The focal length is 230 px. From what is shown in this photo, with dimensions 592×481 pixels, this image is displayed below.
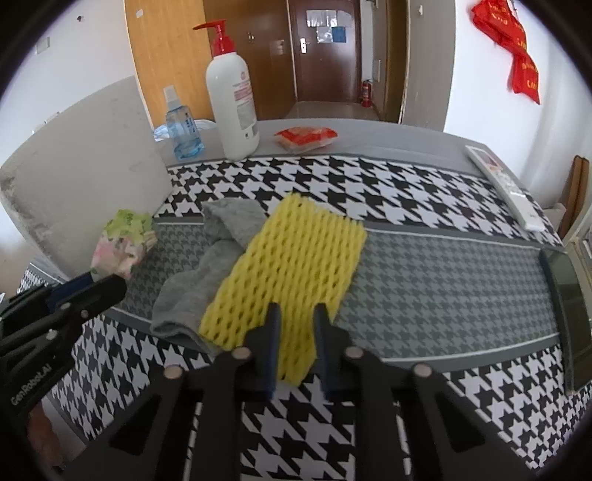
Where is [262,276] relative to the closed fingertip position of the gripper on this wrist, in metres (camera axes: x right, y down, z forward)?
(-0.021, -0.022, 0.002)

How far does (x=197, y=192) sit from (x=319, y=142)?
0.531 ft

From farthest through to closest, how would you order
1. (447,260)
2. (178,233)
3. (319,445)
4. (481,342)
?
(178,233), (447,260), (481,342), (319,445)

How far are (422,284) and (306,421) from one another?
11.9cm

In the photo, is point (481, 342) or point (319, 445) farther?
point (481, 342)

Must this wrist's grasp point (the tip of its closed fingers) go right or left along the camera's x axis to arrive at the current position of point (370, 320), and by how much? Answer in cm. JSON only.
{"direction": "right", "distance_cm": 4.5}

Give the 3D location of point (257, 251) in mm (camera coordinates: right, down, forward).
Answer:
(-24, 0, 138)

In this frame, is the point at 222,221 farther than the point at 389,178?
No

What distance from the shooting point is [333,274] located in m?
0.139

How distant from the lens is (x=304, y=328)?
122 mm

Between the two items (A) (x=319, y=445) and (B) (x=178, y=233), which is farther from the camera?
(B) (x=178, y=233)

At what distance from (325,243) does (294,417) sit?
10.9 centimetres

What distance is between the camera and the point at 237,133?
0.252 meters

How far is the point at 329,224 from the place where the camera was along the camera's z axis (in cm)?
15.6

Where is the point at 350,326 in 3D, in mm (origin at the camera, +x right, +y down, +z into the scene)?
(33, 46, 132)

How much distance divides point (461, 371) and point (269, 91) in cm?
249.9

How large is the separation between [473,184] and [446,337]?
22.4 cm

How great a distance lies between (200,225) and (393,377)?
7.85 inches

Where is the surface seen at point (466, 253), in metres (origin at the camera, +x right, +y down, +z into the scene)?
(0.147, 0.002, 0.156)

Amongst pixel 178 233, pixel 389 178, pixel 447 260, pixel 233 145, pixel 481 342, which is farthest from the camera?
pixel 233 145

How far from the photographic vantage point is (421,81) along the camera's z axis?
1031 mm

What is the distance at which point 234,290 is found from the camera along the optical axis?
0.400 ft

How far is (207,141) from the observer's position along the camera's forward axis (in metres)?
0.349

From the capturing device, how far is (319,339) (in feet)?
0.300

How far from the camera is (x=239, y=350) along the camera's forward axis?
3.09 inches

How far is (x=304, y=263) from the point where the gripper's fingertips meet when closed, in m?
0.031

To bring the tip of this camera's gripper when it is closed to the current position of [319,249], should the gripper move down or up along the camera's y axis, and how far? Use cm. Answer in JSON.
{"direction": "up", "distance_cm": 3.8}
